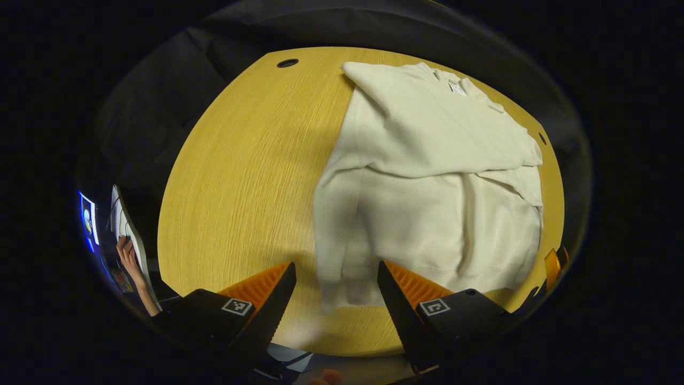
Seen from the camera, the point at (435, 289) lies at a depth of 3.5 in.
Looking through the camera, the point at (418, 310) is about 2.6 in away.
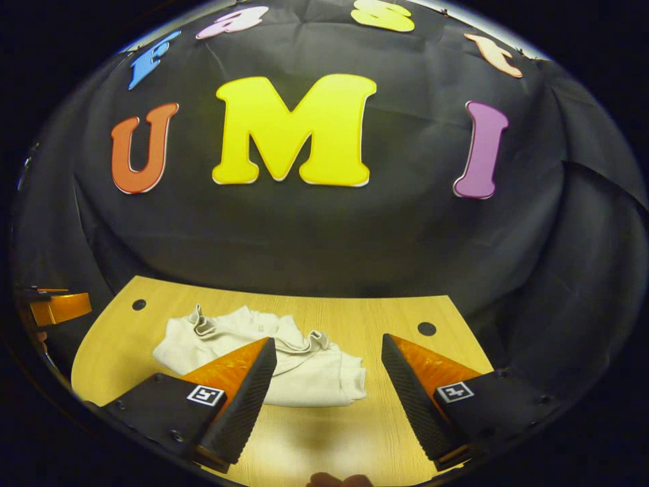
Seen from the camera, the point at (392, 397) lies at a depth of 9.7 in.
Looking through the camera, the point at (410, 379) is about 3.2 in away.
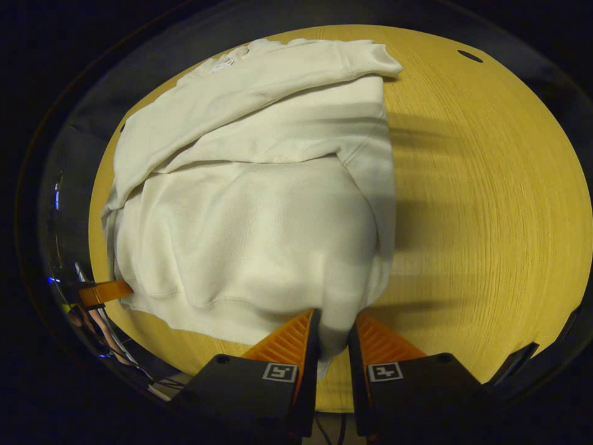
Seen from the camera, the point at (420, 89) lies at a depth of 5.3 in.
Looking through the camera, the point at (445, 191) is about 4.6 in away.
